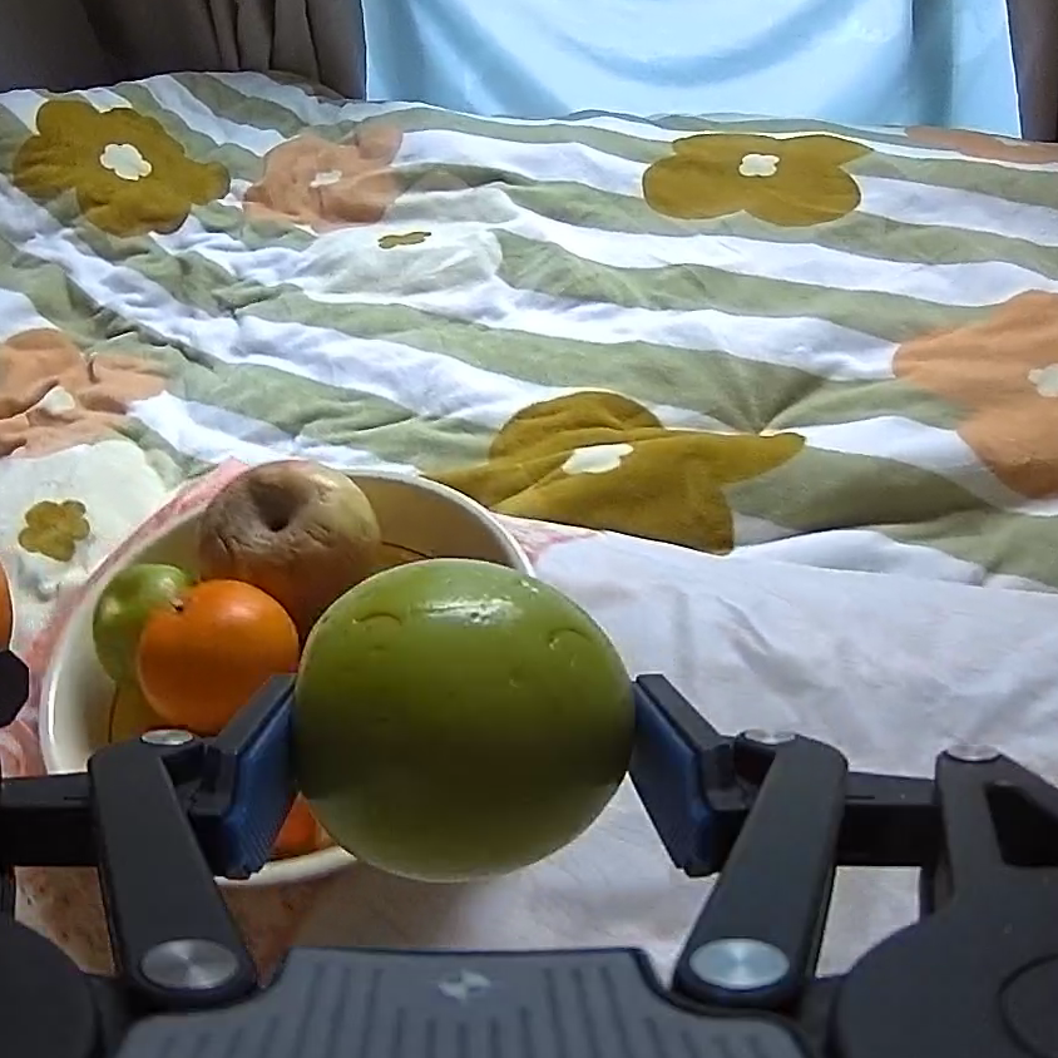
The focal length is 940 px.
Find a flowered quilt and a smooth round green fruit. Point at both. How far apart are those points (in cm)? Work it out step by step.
Flowered quilt: at (947, 355), depth ≈ 74.0 cm
Smooth round green fruit: at (465, 717), depth ≈ 11.6 cm
Offset across the image ≈ 44.9 cm
Depth offset = 74.0 − 11.6 = 62.4 cm
Straight-line distance = √(offset across the image² + depth offset²) = √(44.9² + 62.4²) = 76.9 cm
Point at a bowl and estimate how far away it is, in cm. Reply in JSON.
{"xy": [424, 519], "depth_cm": 39.2}
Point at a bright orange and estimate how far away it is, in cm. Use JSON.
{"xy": [208, 649], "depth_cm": 29.9}
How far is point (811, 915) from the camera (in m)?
0.06
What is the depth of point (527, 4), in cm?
145.8
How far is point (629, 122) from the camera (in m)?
1.20
